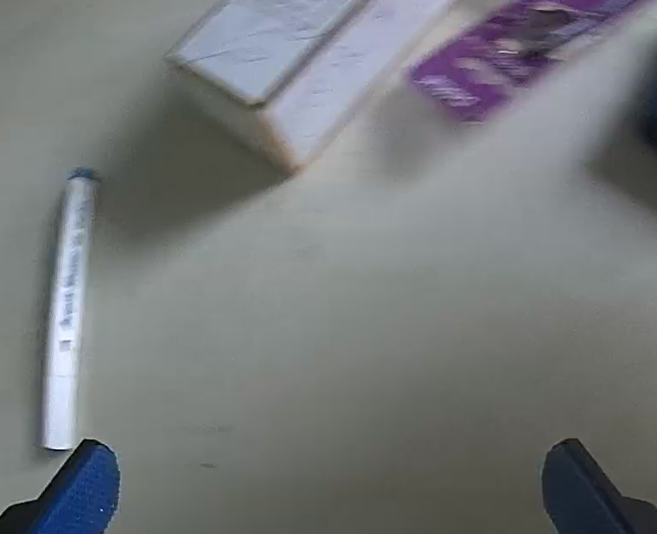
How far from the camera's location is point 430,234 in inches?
7.25

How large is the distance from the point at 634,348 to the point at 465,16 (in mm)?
151

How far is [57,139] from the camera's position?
0.230 meters

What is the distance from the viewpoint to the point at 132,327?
7.67 inches

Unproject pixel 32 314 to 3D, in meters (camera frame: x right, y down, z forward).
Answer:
(-0.129, 0.019, 0.206)

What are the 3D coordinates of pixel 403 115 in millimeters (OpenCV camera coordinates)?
(29, -59, 199)

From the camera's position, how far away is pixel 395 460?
165 millimetres

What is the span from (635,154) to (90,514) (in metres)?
0.210

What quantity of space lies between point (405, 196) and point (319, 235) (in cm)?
3.4

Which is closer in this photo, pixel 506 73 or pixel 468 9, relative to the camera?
pixel 506 73

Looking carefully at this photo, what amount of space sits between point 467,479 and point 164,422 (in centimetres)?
10.9

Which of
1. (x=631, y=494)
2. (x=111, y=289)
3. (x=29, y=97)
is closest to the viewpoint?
(x=631, y=494)

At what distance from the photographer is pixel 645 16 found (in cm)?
19.4

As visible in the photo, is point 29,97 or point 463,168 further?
point 29,97

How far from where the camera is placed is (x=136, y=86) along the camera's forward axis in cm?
22.8

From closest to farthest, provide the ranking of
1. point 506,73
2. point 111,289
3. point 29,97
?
1. point 506,73
2. point 111,289
3. point 29,97

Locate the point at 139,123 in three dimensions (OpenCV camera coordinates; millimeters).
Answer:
(-84, -65, 222)

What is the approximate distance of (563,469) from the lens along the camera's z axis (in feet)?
0.316

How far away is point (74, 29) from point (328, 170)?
0.588 feet

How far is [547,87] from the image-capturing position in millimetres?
192

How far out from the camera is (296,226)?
0.194 m

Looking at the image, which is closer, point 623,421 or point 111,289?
point 623,421

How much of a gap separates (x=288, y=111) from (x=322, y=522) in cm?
13.7
